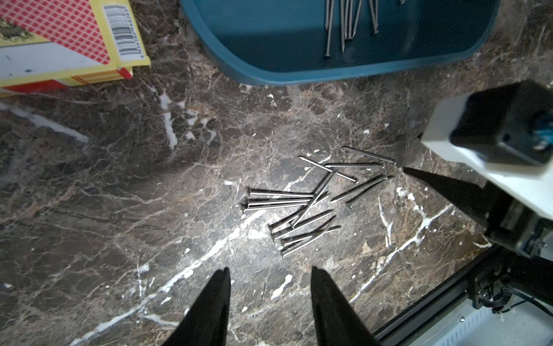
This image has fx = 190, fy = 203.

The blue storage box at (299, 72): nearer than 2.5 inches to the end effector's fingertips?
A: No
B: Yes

A

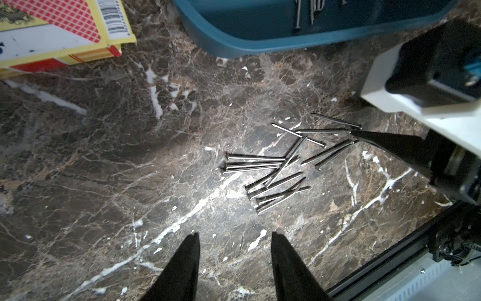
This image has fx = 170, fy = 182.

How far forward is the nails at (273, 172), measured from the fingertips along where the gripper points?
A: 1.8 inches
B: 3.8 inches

B

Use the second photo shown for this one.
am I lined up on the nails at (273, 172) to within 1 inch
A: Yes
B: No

B

